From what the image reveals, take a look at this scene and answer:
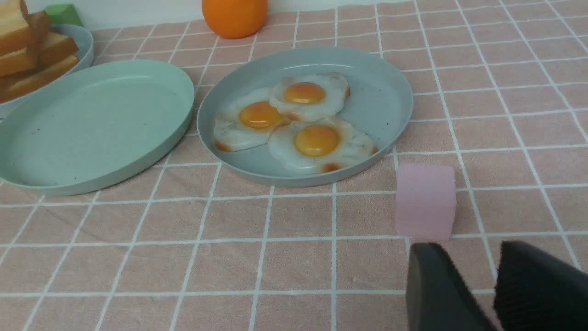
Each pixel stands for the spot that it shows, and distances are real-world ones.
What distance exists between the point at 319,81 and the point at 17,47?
1.023 ft

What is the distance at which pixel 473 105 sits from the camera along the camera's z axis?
1.188 ft

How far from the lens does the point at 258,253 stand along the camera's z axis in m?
0.281

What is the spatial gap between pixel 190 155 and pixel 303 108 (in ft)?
0.351

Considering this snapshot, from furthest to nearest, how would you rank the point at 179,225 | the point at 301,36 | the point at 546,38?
the point at 301,36 → the point at 546,38 → the point at 179,225

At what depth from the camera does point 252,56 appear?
471 mm

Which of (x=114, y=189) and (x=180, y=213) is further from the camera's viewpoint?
(x=114, y=189)

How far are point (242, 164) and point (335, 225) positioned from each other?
0.098 m

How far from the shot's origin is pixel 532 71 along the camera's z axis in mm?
387

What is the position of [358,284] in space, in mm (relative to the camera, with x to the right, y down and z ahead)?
(34, 68, 256)

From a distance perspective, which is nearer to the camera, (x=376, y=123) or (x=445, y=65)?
(x=376, y=123)

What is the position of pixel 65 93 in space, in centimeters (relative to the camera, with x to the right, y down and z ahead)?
(-25.1, -8.4, 44.4)

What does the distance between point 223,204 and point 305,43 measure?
0.797 feet

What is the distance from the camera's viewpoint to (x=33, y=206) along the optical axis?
0.341 meters

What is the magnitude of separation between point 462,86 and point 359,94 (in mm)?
94

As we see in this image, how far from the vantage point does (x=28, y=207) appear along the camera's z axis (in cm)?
34.0

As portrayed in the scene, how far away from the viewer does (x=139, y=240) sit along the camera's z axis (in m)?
0.301

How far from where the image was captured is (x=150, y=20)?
56.9 centimetres

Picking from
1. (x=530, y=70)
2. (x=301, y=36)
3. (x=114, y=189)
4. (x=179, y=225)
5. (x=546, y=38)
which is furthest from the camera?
(x=301, y=36)

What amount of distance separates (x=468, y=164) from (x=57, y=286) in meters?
0.304

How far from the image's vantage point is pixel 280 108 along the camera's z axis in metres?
0.371

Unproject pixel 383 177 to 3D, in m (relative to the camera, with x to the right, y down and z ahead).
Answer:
(0.061, 0.003, 0.316)
